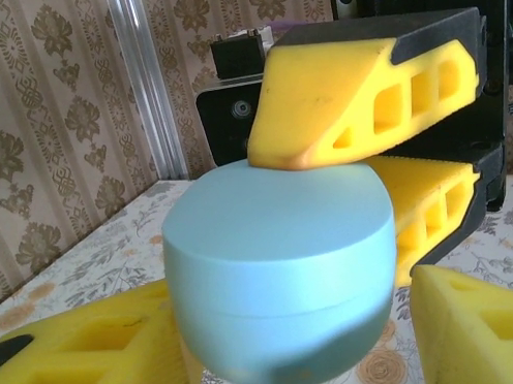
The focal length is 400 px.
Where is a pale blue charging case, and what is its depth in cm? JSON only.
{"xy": [280, 258], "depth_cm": 6.0}
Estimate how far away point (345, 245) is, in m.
0.062
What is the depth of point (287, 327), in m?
0.062
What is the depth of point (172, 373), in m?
0.071
